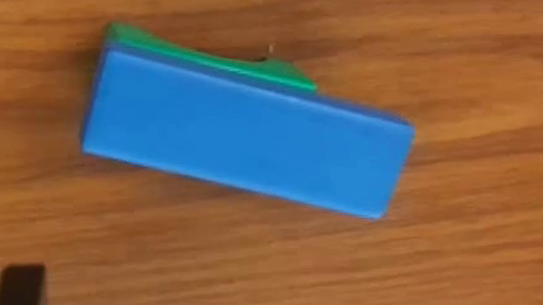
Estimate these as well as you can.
(1) how long the blue block at (248, 134) is in cm?
Solution: 8.7 centimeters
(2) How wide must the gripper open to fit around the blue block at (248, 134) in cm?
Solution: 2.9 centimeters
(3) Let me know the depth of the blue block at (248, 134). I need it in cm.
Solution: 24.8 centimeters
